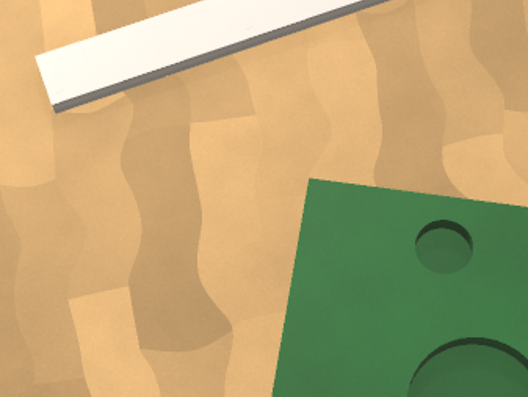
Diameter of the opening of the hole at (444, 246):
0.018 m
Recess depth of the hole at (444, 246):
0.007 m
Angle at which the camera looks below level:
66 deg
